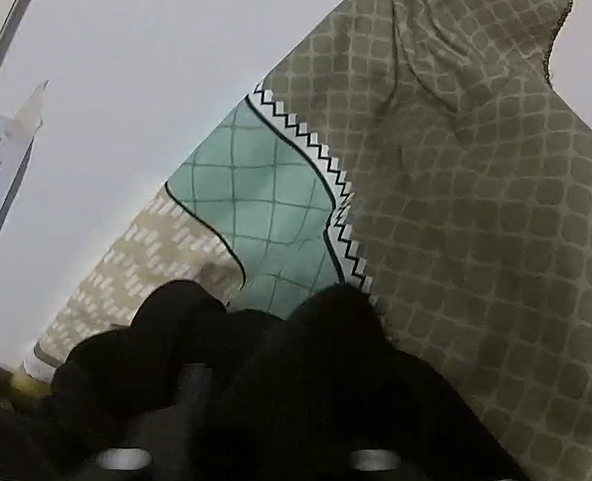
Is the spot at 98,154 or is the spot at 17,250 the farther one from the camera?
[a] the spot at 17,250 [b] the spot at 98,154
[a] the spot at 17,250
I need to know which of the spot at 130,220 and the spot at 12,138 is farther from the camera.
[a] the spot at 12,138 [b] the spot at 130,220
[b] the spot at 130,220
nearer the camera? the spot at 239,17 or the spot at 551,131
[a] the spot at 239,17 [b] the spot at 551,131
[b] the spot at 551,131
